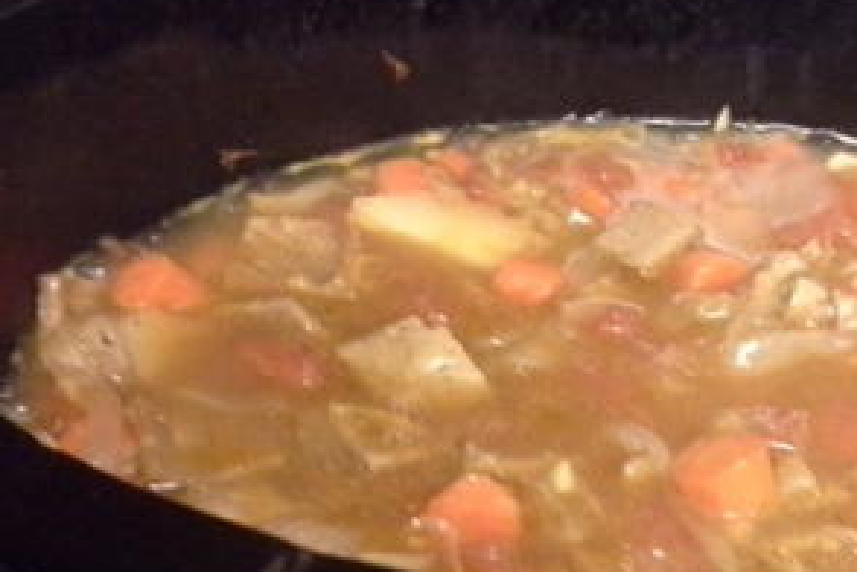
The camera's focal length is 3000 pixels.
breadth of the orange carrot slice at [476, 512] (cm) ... 1.8
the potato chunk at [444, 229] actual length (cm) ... 4.2
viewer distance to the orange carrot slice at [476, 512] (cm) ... 58.7
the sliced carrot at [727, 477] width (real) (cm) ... 2.0
